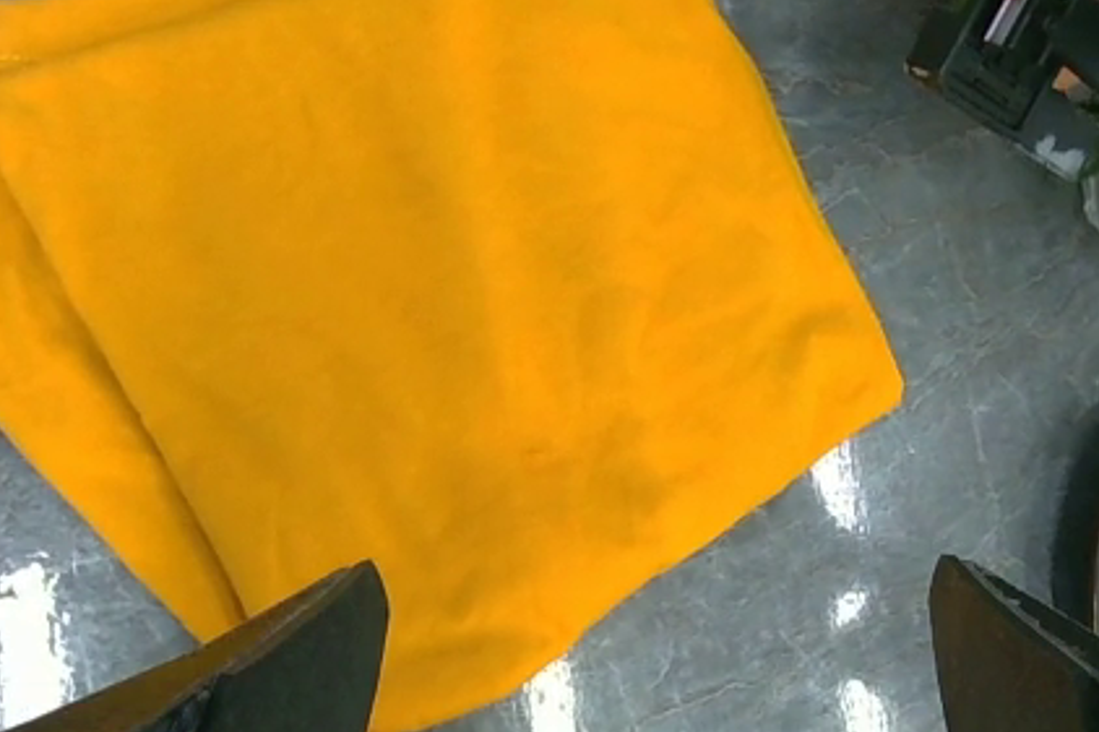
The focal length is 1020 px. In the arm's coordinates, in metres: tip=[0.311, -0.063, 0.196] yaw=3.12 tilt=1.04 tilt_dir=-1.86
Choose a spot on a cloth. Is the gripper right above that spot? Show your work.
Cloth: pixel (389, 246)
Going straight down, the gripper lands at: (421, 572)
Gap right in the picture: about -0.013 m
Gap up in the picture: about 0.097 m
Picture right, in the arm's axes = (cos(yaw), sin(yaw)) = (cos(3.12), sin(3.12)) = (-1.000, 0.022)
Picture up, in the arm's axes = (-sin(yaw), cos(yaw)) = (-0.022, -1.000)
Move = gap right * picture right + gap up * picture up = -0.013 * (-1.000, 0.022) + 0.097 * (-0.022, -1.000) = (0.011, -0.097) m
New position = tip + move = (0.311, -0.063) + (0.011, -0.097) = (0.322, -0.160) m
Distance to move = sqrt(0.011^2 + (-0.097)^2) = 0.098 m
Lined up (within 0.02 m)? 0.098 >= 0.02, so no
